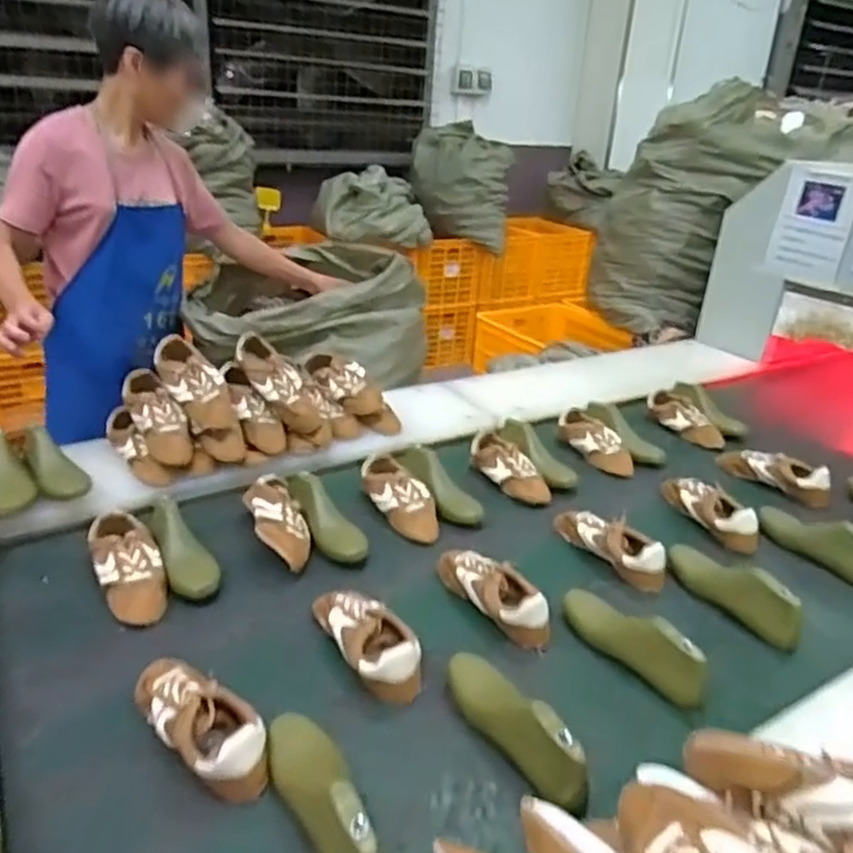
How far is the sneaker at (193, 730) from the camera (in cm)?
79.4
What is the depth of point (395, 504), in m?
1.23
